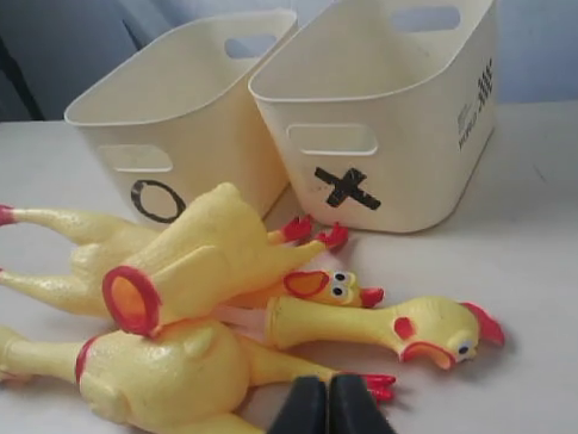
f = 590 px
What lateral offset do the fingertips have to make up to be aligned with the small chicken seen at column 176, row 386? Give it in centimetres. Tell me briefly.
Just about 9.2 cm left.
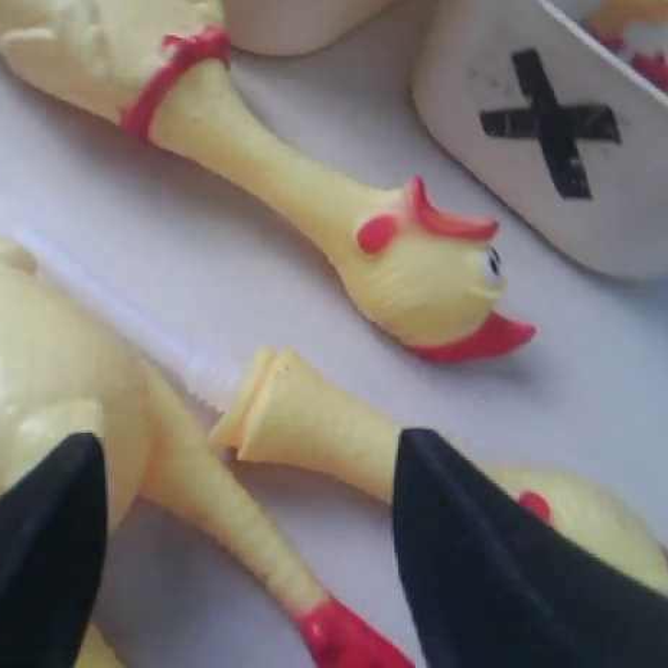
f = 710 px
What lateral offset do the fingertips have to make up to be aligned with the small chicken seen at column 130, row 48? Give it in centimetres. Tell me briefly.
Just about 4.0 cm left.
